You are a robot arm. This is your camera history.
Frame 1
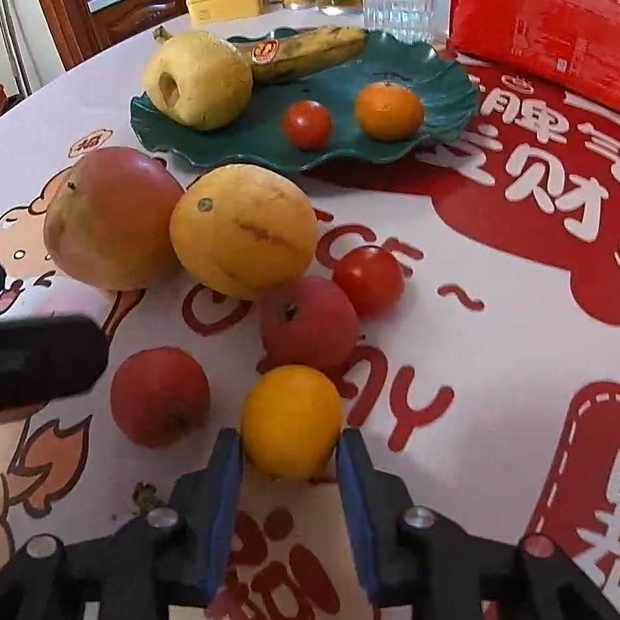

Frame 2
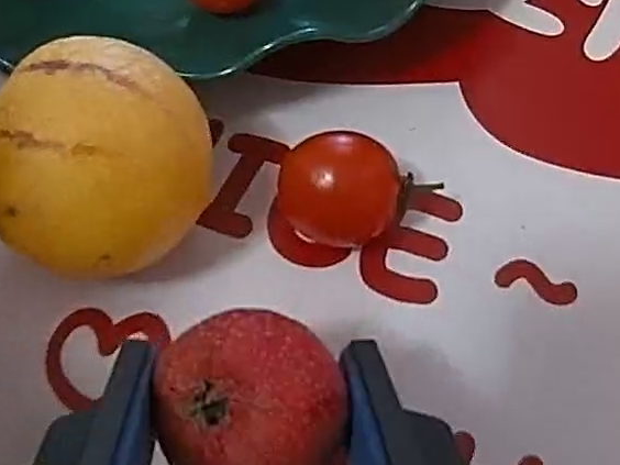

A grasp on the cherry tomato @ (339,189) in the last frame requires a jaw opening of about 2.8 centimeters.
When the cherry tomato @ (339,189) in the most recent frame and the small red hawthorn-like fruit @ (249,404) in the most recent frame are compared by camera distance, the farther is the cherry tomato.
